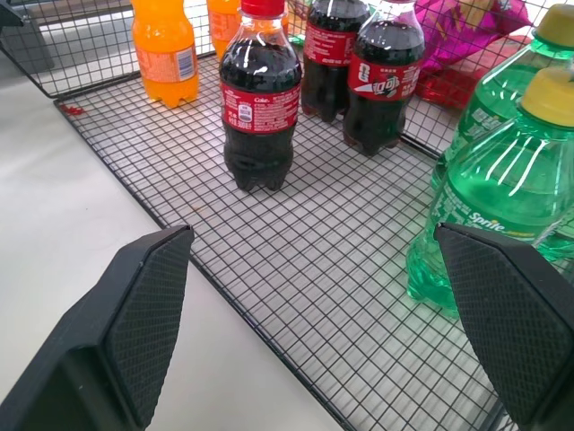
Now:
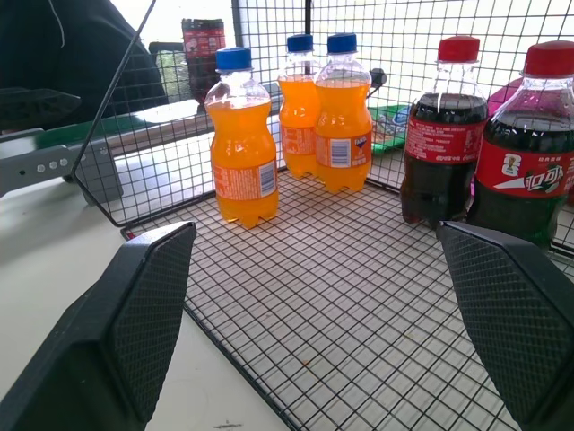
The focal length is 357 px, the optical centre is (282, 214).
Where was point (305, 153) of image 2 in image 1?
[228, 41]
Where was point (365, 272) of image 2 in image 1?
hidden
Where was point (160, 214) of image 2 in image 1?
[91, 88]
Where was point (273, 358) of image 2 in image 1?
[175, 205]
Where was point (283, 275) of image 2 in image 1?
[193, 148]
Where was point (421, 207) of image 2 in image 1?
[314, 102]
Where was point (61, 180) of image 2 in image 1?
out of view
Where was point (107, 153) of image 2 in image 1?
[29, 23]
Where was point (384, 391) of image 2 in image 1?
[247, 226]
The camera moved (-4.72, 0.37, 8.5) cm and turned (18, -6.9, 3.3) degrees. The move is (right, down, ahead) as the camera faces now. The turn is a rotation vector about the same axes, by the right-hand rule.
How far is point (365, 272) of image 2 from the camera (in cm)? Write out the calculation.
In image 1: hidden, so can't triangulate
Depth by eye ≈ 28.5 cm
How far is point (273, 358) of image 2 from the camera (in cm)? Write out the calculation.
In image 1: (175, 205)
Lens distortion: small
Without the rotation = (175, 205) rotated by (-18, 6.9, -3.3) degrees = (220, 324)
Disparity in x = 220 - 273 = -53 px
Pixels from centre = 220 - 282 = -62 px
Depth = (focal length · move right - pixels from centre · move ahead) / disparity = (357 · (-4.72) - (-62) · 8.5) / (-53) = (-1685.04 - (-527)) / (-53) = -1158.04 / (-53) = 21.8 cm
